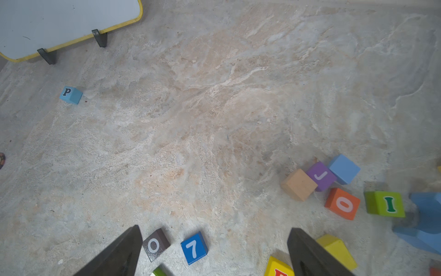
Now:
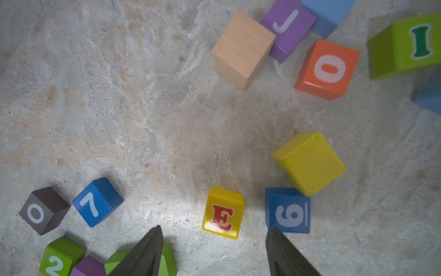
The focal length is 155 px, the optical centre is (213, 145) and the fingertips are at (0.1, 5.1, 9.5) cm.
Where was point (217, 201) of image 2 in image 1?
[277, 267]
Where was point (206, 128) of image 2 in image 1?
[270, 216]
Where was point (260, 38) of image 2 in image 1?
[310, 185]
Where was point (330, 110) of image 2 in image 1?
[345, 225]
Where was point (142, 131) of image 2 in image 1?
[230, 208]
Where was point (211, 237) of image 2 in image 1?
out of view
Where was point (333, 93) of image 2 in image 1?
[347, 217]
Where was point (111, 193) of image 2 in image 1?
[204, 244]
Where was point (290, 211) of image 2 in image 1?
out of view
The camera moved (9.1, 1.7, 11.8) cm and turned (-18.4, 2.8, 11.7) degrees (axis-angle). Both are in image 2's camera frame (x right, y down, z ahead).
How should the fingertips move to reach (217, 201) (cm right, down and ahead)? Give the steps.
In image 1: (277, 267)
Lens distortion: small
With the camera's turn undone = (277, 267) rotated by (18.4, -2.8, -11.7) degrees = (274, 188)
Disparity in x = 274 − 217 = 57 px
Pixels from centre = 274 − 213 = 61 px
Depth = (focal length × move right − pixels from centre × move ahead) ÷ disparity = (155 × 9.1 − 61 × 11.8) ÷ 57 = (1410.5 − 719.8) ÷ 57 = 690.7 ÷ 57 = 12.1 cm
Right of the camera ≈ 0.3 cm
Down from the camera ≈ 4.1 cm
Offset = (right, down, depth) − fingertips = (0.3, 4.1, 12.1) − (0.1, 5.1, 9.5) = (0.2, -1.0, 2.6) cm
Would closing now pinch that exact spot? no
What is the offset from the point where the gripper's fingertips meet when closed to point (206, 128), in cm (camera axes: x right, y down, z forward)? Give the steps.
In image 1: (270, 216)
Lens distortion: small
With the camera's turn undone = (270, 216) rotated by (18.4, -2.8, -11.7) degrees = (265, 151)
Disparity in x = 265 − 206 = 59 px
Pixels from centre = 265 − 213 = 52 px
Depth = (focal length × move right − pixels from centre × move ahead) ÷ disparity = (155 × 9.1 − 52 × 11.8) ÷ 59 = (1410.5 − 613.6) ÷ 59 = 796.9 ÷ 59 = 13.5 cm
Right of the camera = (x − centre x) × depth ÷ focal length = (206 − 213) × 13.5 ÷ 155 = -0.6 cm
Down from the camera = (y − centre y) × depth ÷ focal length = (128 − 145) × 13.5 ÷ 155 = -1.5 cm
Offset = (right, down, depth) − fingertips = (-0.6, -1.5, 13.5) − (0.1, 5.1, 9.5) = (-0.7, -6.6, 4.0) cm
Would closing now pinch that exact spot? no
